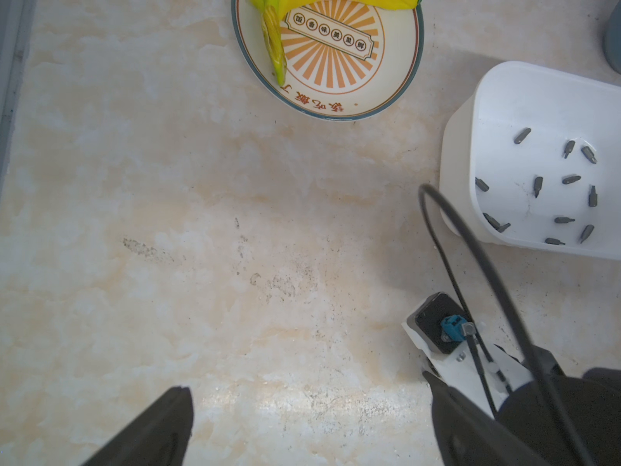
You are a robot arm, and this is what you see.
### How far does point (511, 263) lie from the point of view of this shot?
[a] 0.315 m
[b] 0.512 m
a

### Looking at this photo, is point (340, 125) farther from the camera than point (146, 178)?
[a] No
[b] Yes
b

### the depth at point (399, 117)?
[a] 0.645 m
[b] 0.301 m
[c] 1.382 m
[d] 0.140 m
b

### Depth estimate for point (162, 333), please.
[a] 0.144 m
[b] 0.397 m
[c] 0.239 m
c

